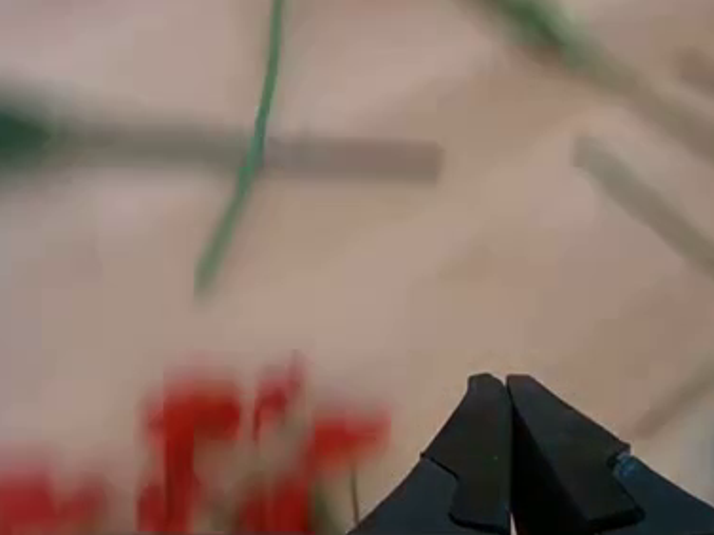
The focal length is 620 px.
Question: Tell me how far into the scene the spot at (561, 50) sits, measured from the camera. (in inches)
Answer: 11.9 inches

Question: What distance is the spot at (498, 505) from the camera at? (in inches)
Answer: 2.3 inches

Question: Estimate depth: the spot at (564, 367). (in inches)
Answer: 10.6 inches

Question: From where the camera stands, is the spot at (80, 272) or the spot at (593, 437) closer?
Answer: the spot at (593, 437)

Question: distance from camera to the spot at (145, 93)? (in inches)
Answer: 11.1 inches

